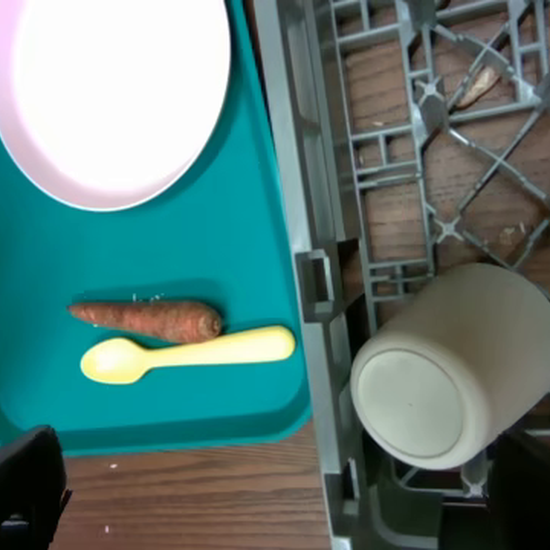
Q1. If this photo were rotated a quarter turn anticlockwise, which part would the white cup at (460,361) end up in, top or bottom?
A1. Top.

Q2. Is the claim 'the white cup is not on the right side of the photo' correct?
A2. No.

